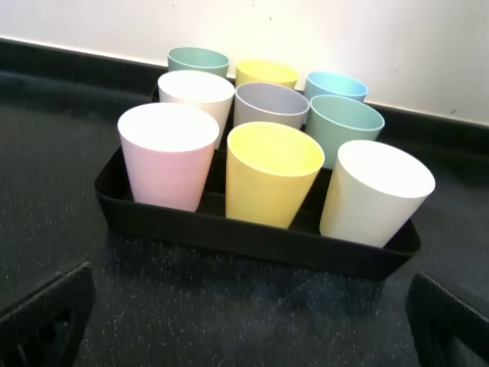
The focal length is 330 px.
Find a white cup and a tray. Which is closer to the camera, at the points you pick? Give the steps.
White cup: pixel (375, 192), depth: about 23.1 cm
Tray: pixel (251, 243), depth: about 26.6 cm
Comparison: 23.1 < 26.6
Answer: white cup
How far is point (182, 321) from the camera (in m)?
0.222
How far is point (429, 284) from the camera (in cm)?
8.8
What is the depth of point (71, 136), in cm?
38.0
